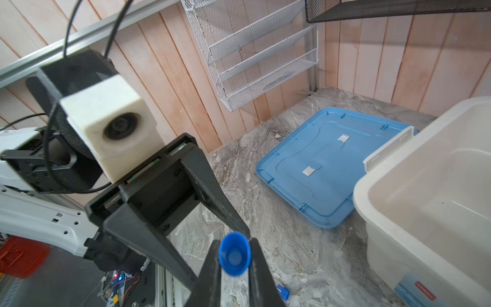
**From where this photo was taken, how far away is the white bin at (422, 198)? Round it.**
about 28 centimetres

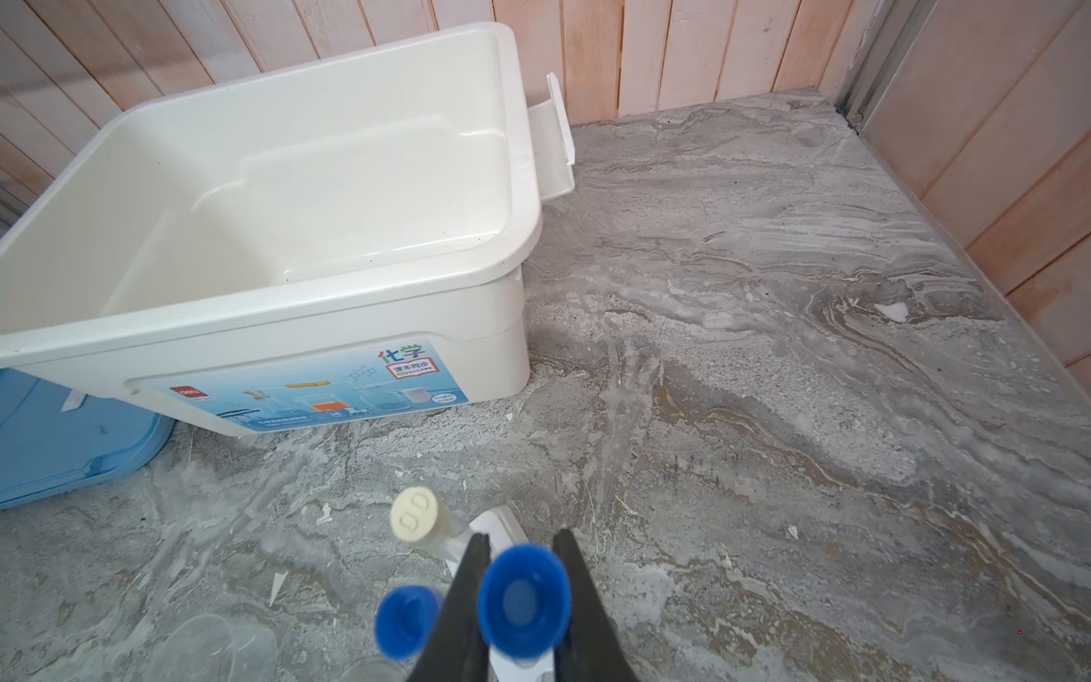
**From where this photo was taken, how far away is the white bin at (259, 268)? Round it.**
about 41 centimetres

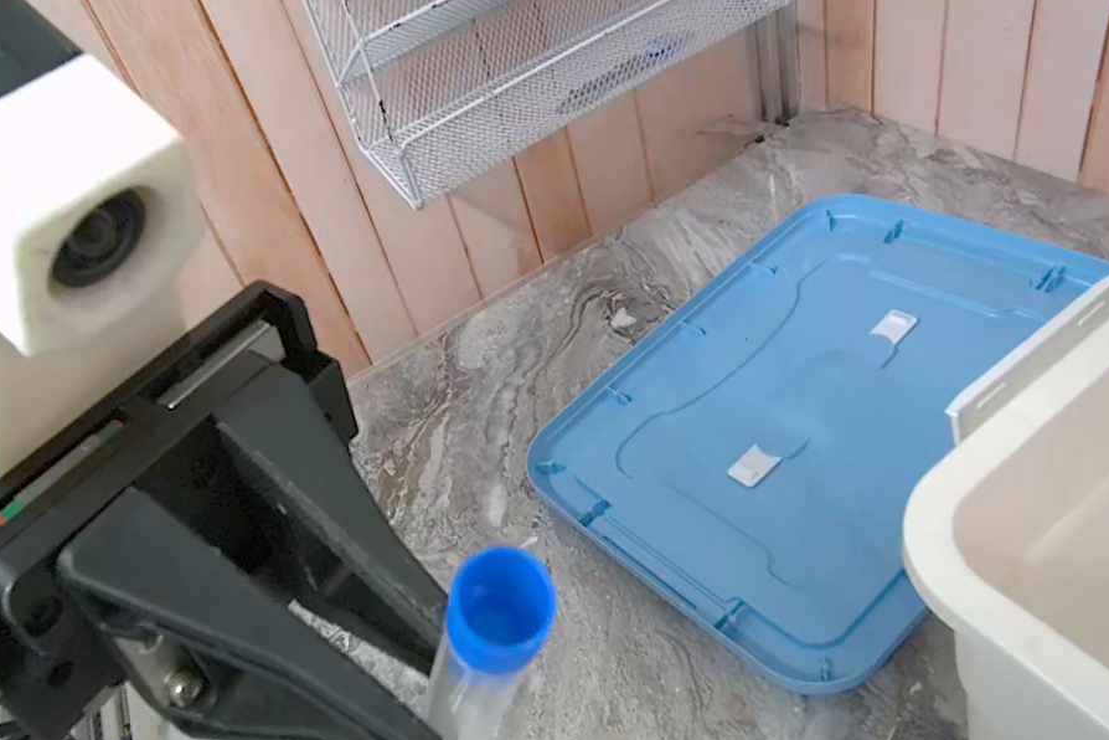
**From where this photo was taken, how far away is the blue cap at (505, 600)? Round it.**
about 12 centimetres

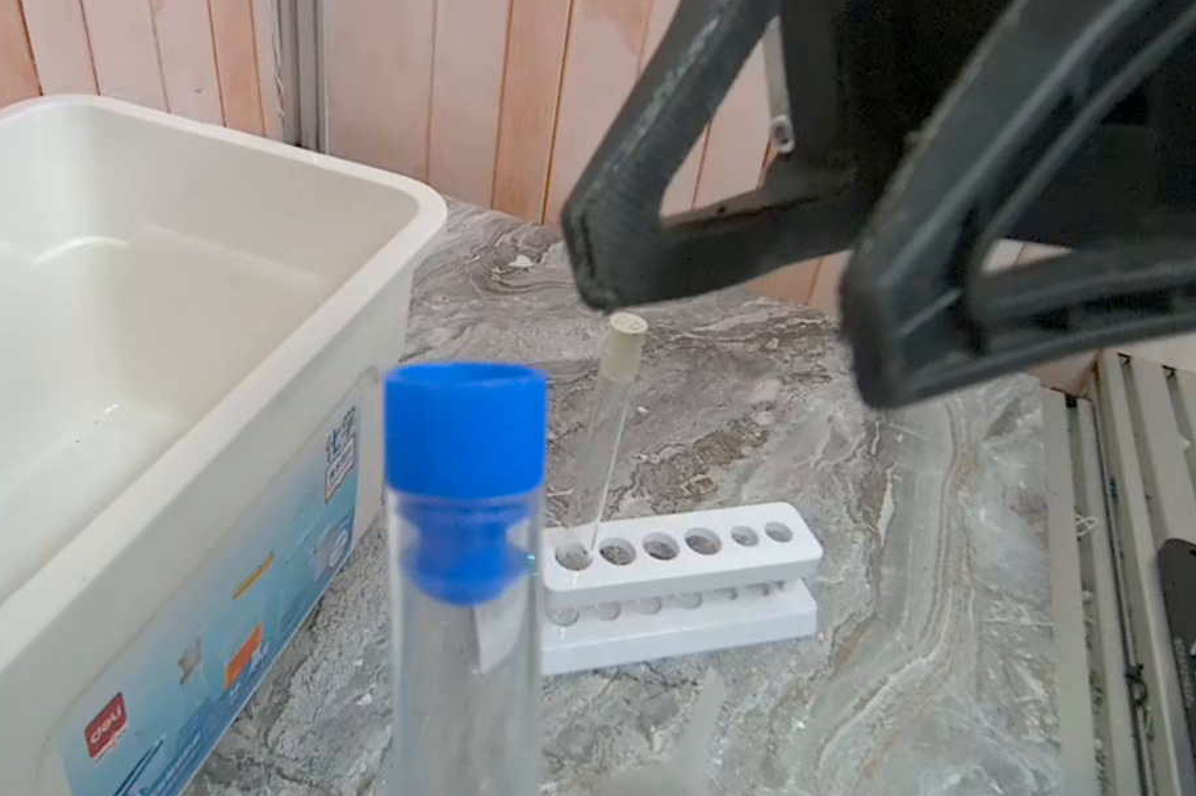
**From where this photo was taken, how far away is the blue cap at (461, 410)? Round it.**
about 8 centimetres

